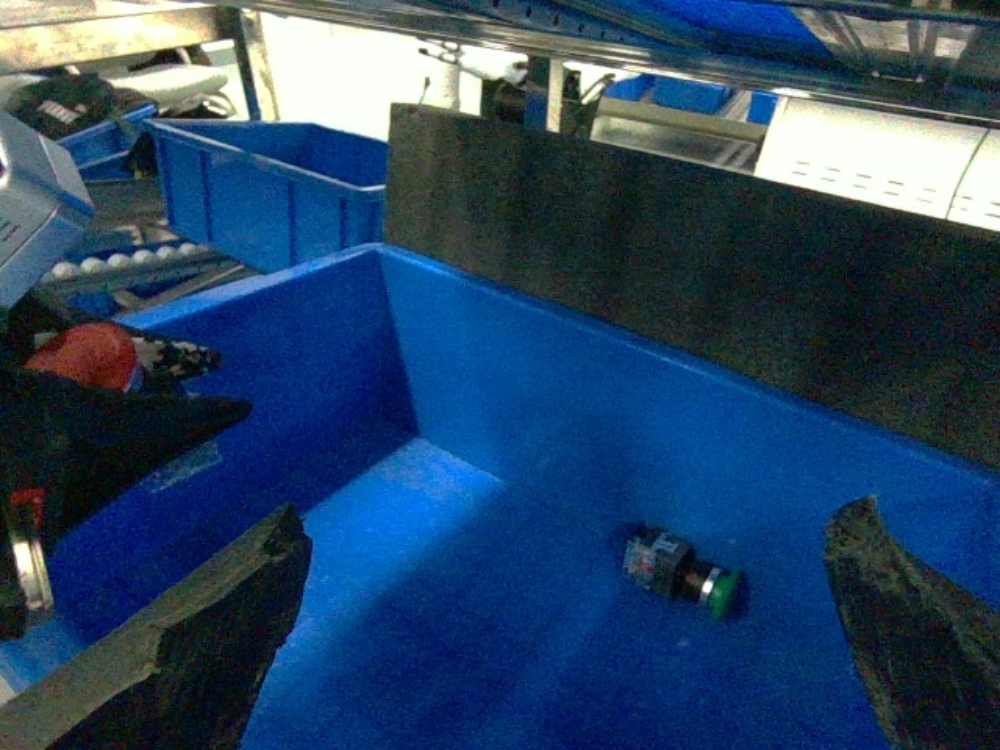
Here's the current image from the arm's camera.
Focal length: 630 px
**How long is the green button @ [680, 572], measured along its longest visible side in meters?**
0.079m

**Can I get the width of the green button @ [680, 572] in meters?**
0.037m

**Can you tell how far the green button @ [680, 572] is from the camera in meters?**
0.433m

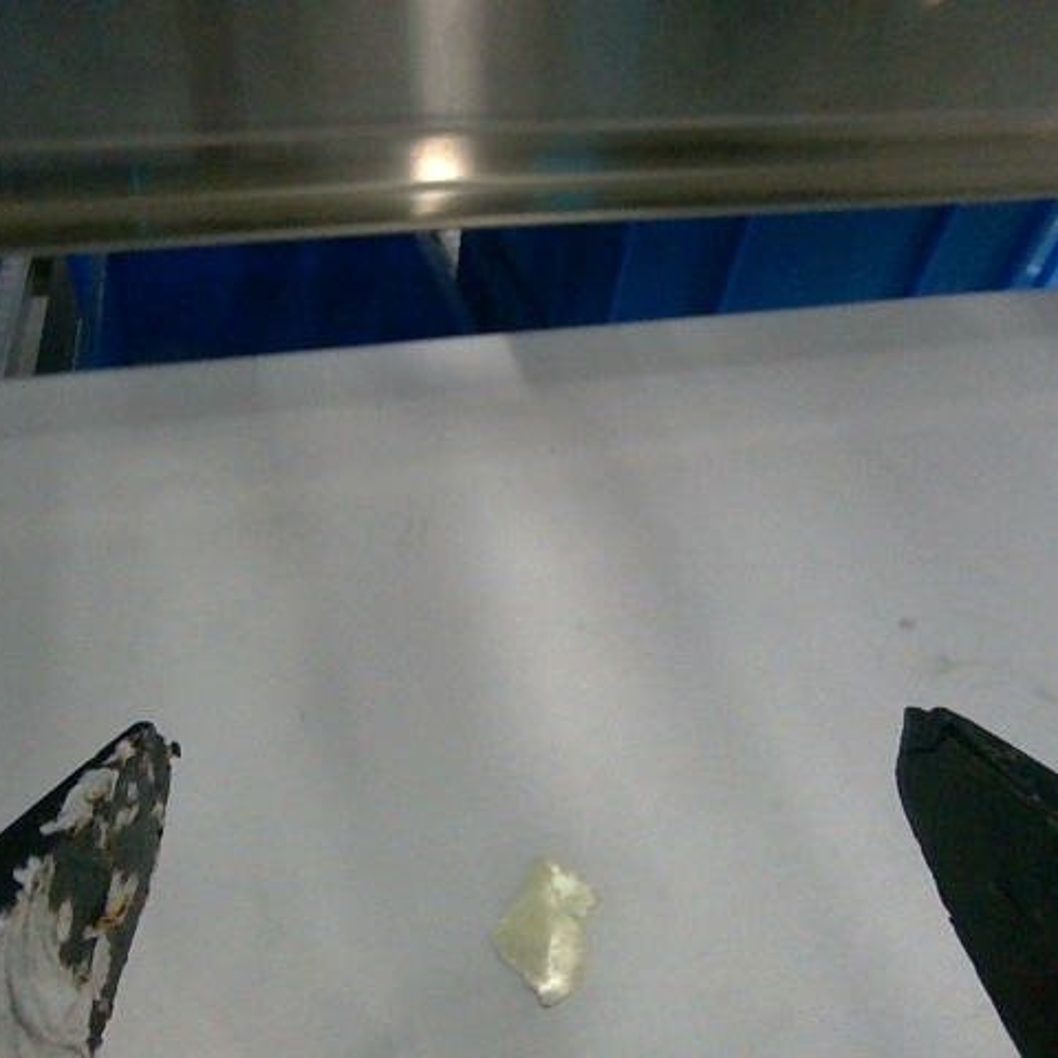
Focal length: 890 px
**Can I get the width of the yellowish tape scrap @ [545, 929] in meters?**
0.024m

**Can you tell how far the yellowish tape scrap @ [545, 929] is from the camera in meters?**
0.241m

